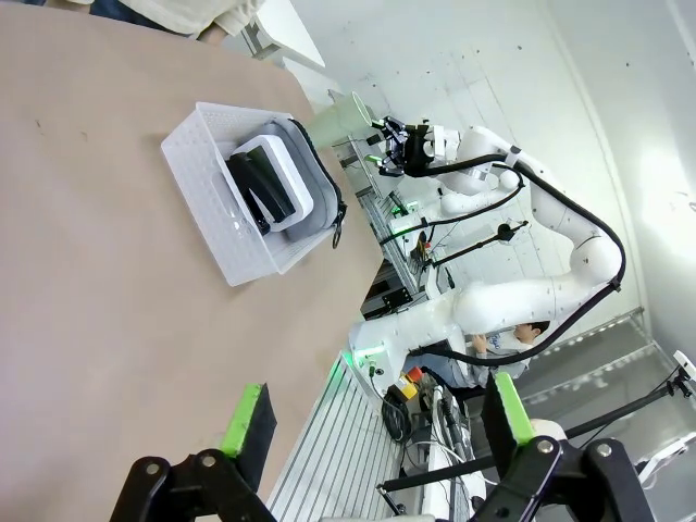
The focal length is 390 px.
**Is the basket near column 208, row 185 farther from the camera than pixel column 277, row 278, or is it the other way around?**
pixel column 277, row 278

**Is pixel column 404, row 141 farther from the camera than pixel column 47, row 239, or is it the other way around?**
pixel column 404, row 141

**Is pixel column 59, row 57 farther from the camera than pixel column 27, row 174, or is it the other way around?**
pixel column 59, row 57

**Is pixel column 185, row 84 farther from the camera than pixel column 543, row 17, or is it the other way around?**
pixel column 543, row 17

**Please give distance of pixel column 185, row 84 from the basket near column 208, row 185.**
approx. 8.7 inches

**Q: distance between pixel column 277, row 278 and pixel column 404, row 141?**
approx. 21.2 inches

